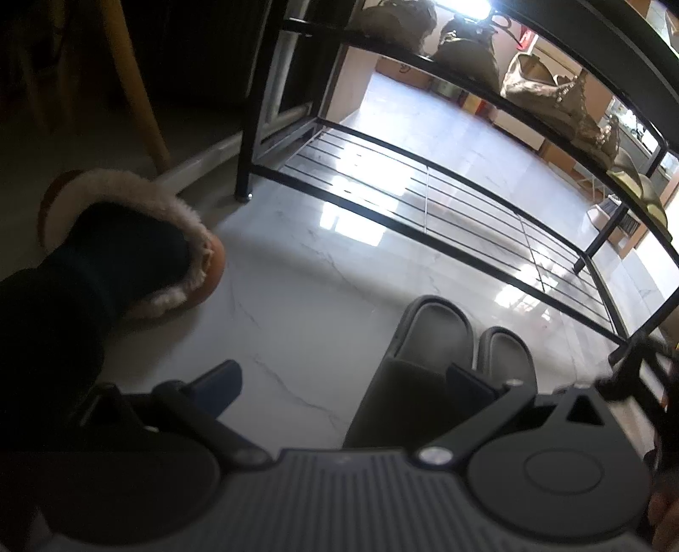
<question>From where this photo was taken, how far away is the brown fleece-lined slipper at 157,199? Roughly is fine. Spell it out.</question>
<answer>twenty-five centimetres</answer>
<question>please estimate depth for the wooden chair leg at 136,94
Roughly is fine. Spell it out.</question>
<answer>twenty-seven centimetres</answer>
<question>How far does point 131,72 lie from the point of view of this shot? Roughly is fine. Spell it out.</question>
<answer>twenty-five centimetres</answer>
<question>Of point 266,392 and point 540,254, which lies nearer to the camera?</question>
<answer>point 266,392</answer>
<question>Would you say the black shoe rack at 425,204 or point 479,103 is farther from the camera?</question>
<answer>point 479,103</answer>
<question>Roughly how much farther back than point 469,41 is point 435,244? Roughly is fine. Spell it out.</question>
<answer>eighteen centimetres</answer>
